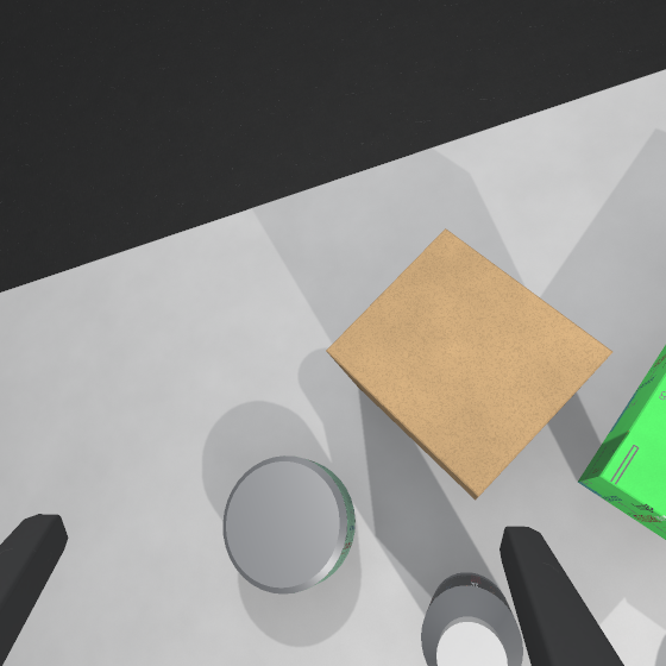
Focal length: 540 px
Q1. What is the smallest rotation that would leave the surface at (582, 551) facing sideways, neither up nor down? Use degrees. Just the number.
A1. 90

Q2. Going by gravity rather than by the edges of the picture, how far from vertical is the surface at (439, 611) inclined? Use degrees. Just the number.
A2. 27

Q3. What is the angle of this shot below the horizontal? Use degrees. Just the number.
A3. 67

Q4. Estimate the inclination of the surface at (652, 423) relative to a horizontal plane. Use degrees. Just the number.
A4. 0

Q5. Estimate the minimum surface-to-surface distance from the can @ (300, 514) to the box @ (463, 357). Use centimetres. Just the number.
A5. 5.5

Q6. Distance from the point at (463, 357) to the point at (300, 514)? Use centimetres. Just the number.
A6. 14.9

